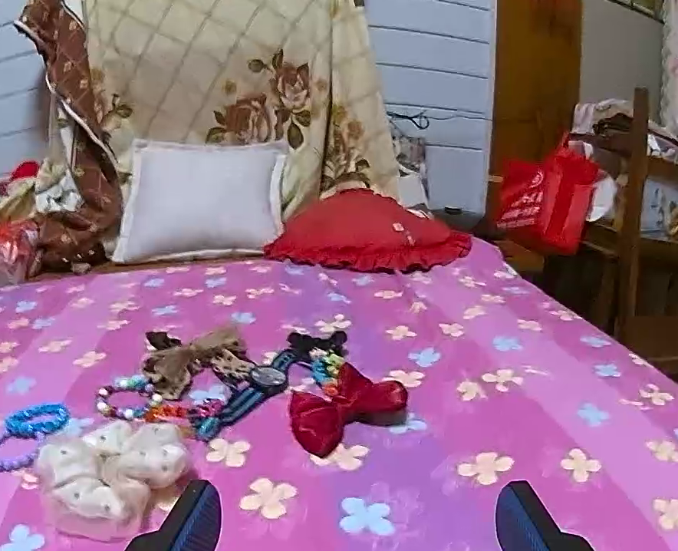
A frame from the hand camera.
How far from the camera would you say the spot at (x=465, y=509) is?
0.293 metres
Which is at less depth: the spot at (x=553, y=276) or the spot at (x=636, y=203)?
the spot at (x=636, y=203)
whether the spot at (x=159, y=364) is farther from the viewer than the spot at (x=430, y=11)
no
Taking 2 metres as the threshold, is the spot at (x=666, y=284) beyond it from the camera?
no
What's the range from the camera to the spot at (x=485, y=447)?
0.364 metres
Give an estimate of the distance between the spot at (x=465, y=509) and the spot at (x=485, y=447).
0.082 metres
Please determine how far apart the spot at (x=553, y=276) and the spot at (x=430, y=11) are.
0.893 metres
